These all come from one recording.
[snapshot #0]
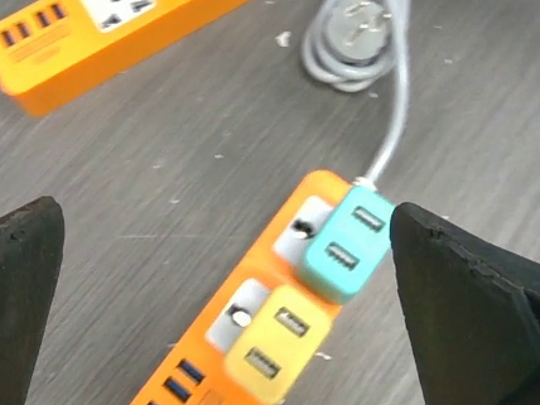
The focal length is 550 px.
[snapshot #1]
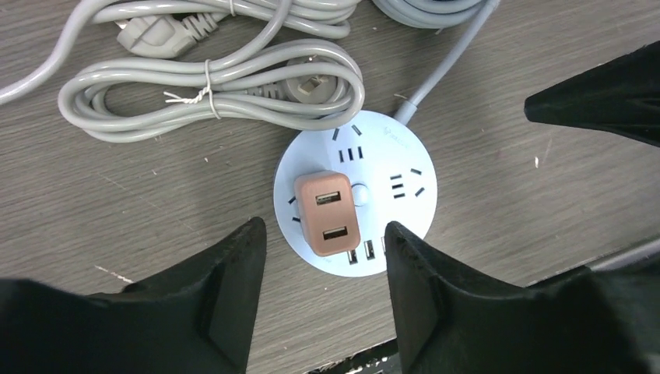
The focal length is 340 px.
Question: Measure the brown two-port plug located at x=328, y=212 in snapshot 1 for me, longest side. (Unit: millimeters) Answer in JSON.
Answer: {"estimate_mm": 41}

